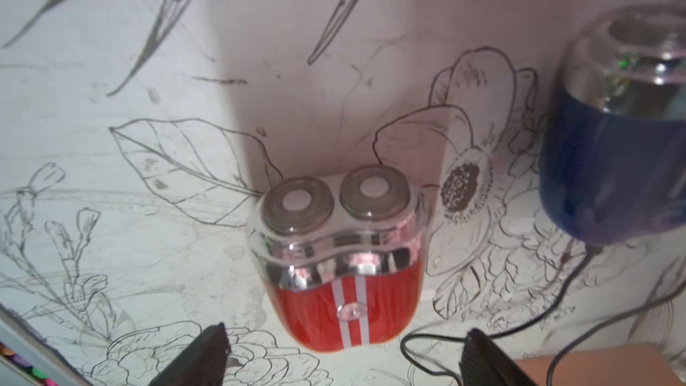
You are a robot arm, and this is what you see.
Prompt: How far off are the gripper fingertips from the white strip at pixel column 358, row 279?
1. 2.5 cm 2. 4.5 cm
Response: 1. 2.5 cm

